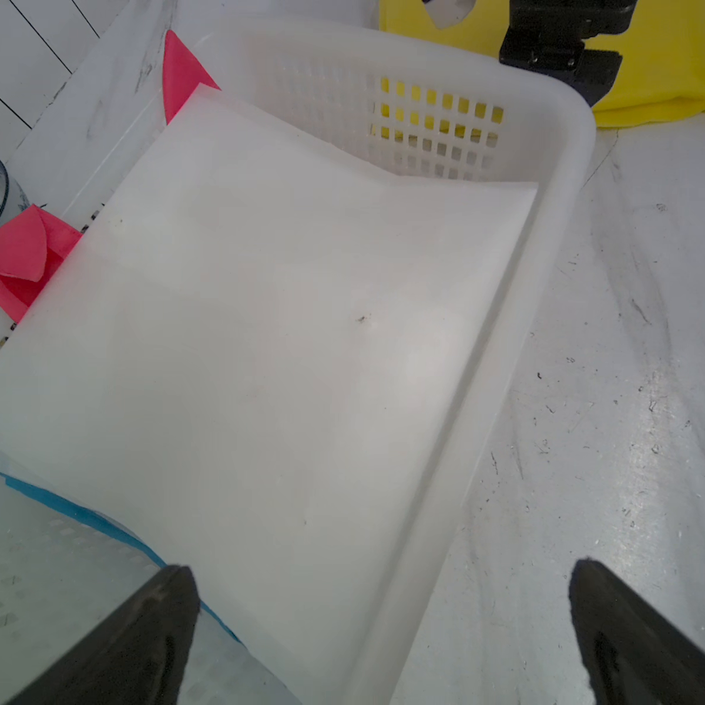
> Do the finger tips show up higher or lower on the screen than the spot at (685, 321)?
lower
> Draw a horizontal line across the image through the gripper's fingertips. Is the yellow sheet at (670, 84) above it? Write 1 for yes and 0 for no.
1
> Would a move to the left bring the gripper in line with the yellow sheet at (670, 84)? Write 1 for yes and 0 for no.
0
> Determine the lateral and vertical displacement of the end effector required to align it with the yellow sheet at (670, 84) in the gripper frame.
right 23.0 centimeters / up 12.3 centimeters
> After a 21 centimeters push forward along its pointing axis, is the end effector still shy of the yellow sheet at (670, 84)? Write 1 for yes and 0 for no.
1
